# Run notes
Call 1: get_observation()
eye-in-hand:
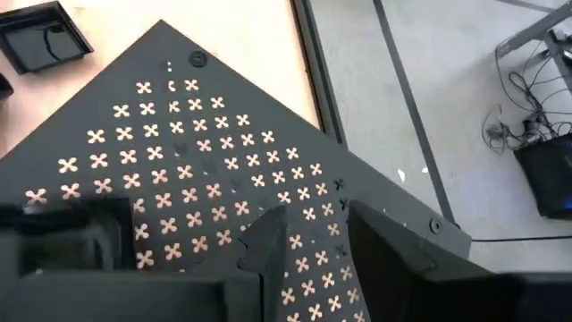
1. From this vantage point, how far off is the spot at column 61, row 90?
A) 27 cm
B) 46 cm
A)
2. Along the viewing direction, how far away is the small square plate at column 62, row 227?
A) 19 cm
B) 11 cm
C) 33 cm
B)
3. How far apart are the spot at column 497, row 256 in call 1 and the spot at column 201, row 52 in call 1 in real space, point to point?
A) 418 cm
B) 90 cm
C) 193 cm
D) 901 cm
C)
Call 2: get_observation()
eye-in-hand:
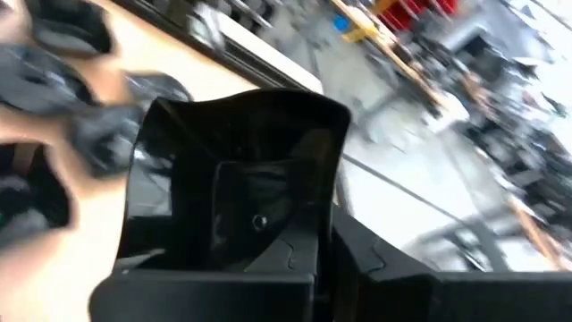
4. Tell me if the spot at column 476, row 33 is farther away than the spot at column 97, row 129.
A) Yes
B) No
A)
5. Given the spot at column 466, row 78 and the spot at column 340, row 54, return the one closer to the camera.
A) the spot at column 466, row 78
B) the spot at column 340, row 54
B)
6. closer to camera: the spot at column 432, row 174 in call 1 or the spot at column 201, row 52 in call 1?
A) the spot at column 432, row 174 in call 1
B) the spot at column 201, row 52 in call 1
B)
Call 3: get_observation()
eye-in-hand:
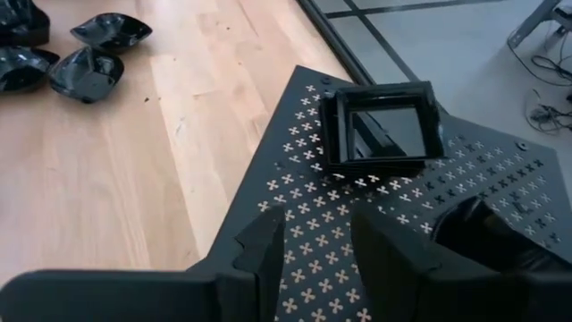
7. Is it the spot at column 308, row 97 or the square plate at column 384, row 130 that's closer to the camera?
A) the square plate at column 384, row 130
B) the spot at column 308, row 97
A)
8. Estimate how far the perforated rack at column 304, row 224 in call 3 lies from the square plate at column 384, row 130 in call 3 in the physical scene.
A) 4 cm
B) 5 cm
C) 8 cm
C)
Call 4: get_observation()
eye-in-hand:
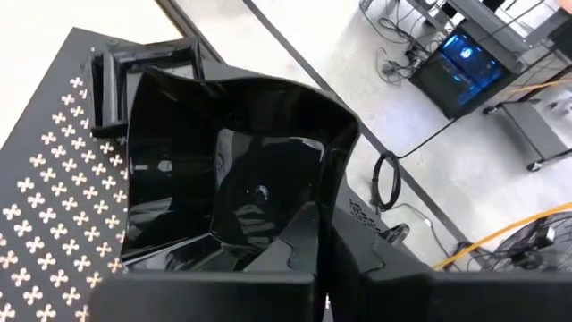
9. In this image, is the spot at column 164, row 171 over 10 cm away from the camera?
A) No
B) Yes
B)
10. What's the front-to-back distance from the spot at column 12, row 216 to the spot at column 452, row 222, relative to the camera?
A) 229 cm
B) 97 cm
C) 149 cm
C)
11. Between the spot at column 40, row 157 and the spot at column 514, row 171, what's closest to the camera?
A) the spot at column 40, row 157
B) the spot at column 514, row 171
A)
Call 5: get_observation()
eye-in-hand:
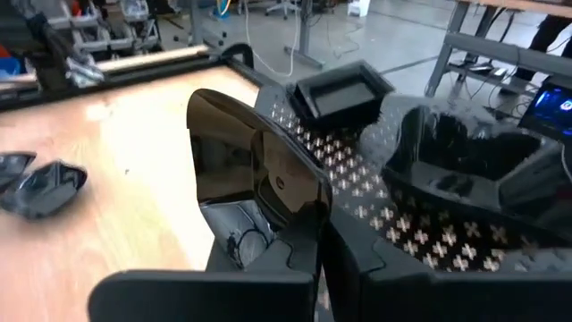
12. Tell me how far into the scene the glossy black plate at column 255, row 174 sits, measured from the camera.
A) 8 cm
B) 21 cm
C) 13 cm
C)
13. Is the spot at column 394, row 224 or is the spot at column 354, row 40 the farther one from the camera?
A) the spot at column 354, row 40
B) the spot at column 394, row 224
A)
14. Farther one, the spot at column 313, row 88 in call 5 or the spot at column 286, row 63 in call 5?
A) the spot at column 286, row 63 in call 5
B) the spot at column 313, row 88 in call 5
A)
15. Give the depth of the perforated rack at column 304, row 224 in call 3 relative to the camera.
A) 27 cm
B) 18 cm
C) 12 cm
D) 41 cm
B)
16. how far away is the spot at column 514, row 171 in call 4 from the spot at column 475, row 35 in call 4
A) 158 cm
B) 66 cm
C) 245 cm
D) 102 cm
D)
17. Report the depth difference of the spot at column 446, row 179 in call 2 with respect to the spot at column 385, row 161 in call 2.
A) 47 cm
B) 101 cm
B)
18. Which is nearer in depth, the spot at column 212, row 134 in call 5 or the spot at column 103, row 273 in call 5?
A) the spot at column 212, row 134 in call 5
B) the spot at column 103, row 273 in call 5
A)
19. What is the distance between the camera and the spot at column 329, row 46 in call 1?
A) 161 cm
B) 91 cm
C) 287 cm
A)
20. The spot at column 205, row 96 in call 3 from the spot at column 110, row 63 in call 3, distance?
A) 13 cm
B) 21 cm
A)
